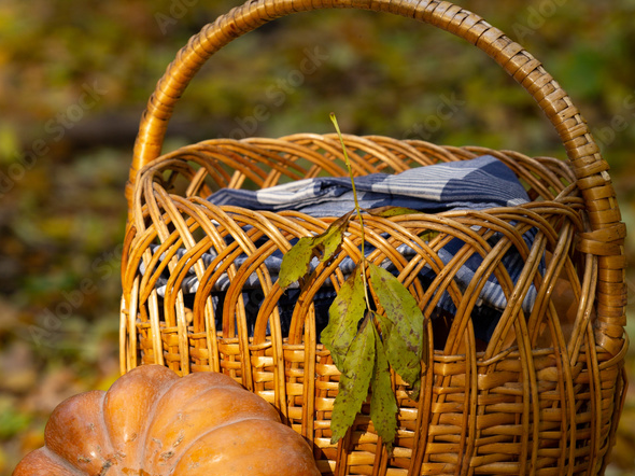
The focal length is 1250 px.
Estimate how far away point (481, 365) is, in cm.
88.5
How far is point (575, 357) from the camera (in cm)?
90.8
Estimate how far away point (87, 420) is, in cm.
90.8
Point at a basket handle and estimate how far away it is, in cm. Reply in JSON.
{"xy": [470, 32], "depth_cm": 91.5}
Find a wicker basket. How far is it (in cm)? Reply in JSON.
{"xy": [474, 394], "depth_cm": 88.3}
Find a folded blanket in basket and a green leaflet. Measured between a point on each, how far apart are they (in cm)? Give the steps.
Folded blanket in basket: at (379, 194), depth ≈ 105.4 cm
Green leaflet: at (365, 325), depth ≈ 86.2 cm
Offset across the image ≈ 11.4 cm
Depth offset = 105.4 - 86.2 = 19.2 cm
Total distance = sqrt(offset across the image^2 + depth offset^2) = sqrt(11.4^2 + 19.2^2) = 22.3 cm
